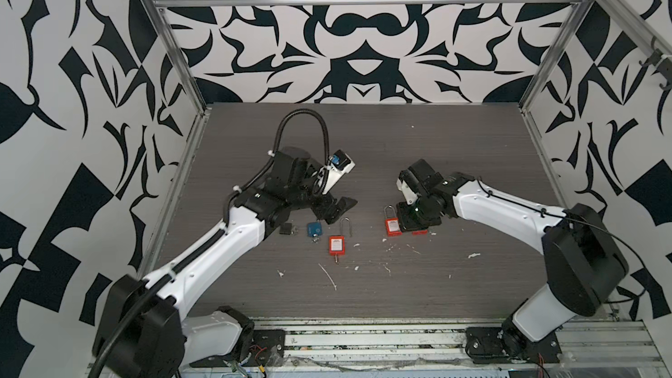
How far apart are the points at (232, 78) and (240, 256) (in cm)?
80.6
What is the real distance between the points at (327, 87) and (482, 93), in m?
0.57
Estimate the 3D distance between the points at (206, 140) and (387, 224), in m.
0.66
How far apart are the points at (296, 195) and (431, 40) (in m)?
0.71
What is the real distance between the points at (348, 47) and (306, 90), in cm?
23.6
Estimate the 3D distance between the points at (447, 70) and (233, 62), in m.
0.73
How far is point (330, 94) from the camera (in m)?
1.25
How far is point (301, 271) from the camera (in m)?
0.87
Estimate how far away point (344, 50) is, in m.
1.12
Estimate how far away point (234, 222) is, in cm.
54.0
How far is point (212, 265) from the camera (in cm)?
47.6
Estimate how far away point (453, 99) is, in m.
1.29
